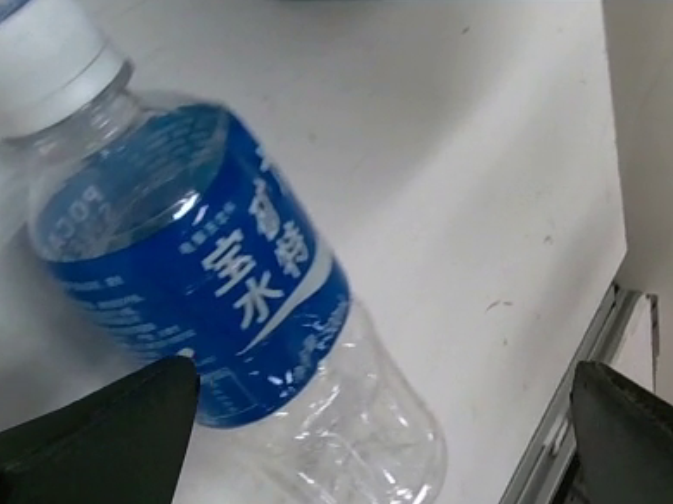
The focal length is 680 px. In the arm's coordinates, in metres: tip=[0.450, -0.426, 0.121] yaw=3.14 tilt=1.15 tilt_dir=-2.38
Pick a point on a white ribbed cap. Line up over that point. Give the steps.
White ribbed cap: at (28, 52)
Spot straight below the gripper: (234, 343)
Offset right in the image ≈ -0.039 m
Offset up in the image ≈ 0.068 m
Image right, in the arm's axes = (cos(yaw), sin(yaw)) = (cos(3.14), sin(3.14)) = (-1.000, 0.002)
Image up, in the arm's axes = (-sin(yaw), cos(yaw)) = (-0.002, -1.000)
Move = offset right × image right + offset up × image up = -0.039 × (-1.000, 0.002) + 0.068 × (-0.002, -1.000) = (0.039, -0.068) m
Target = tip + move = (0.450, -0.426) + (0.039, -0.068) = (0.489, -0.494) m
Distance to move = √(0.039² + (-0.068)²) = 0.078 m
Lined up already (within 0.02 m)? 0.078 ≥ 0.02, so no
